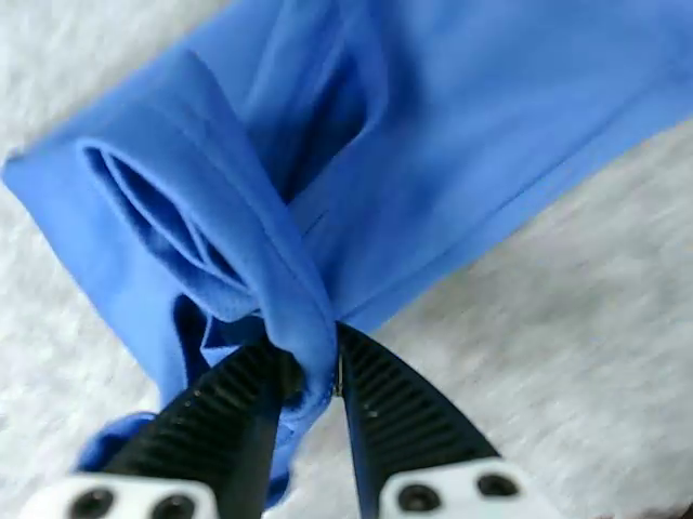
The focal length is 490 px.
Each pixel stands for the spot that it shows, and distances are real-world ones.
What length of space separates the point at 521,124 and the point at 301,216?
7.9 centimetres

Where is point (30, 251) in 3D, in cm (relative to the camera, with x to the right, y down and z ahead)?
(-12.4, -0.1, 20.3)

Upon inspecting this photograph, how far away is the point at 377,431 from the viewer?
0.088 m

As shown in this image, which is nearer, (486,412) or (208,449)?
(208,449)

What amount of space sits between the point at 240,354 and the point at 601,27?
0.143 meters

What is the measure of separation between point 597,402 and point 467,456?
0.164m

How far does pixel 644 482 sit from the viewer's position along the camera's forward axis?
22.9 cm

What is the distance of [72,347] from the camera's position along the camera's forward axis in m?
0.219

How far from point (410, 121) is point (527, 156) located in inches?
1.60

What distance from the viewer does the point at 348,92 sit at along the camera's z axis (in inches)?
6.30

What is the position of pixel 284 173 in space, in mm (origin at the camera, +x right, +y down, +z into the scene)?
(-17, -27, 169)

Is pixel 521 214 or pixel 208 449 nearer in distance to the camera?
pixel 208 449

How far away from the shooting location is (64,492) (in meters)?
0.071

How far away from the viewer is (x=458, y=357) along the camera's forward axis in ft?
0.685

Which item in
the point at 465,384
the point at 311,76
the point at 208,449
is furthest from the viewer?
the point at 465,384

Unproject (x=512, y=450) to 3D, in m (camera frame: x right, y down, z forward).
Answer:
(0.081, 0.090, 0.225)

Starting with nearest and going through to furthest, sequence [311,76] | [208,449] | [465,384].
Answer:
[208,449] < [311,76] < [465,384]

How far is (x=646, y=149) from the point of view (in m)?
0.174

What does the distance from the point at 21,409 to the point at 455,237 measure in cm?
21.1

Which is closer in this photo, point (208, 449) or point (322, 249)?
point (208, 449)

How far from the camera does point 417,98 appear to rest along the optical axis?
0.160m

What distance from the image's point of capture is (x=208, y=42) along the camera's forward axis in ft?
0.513

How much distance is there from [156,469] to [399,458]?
0.128 ft
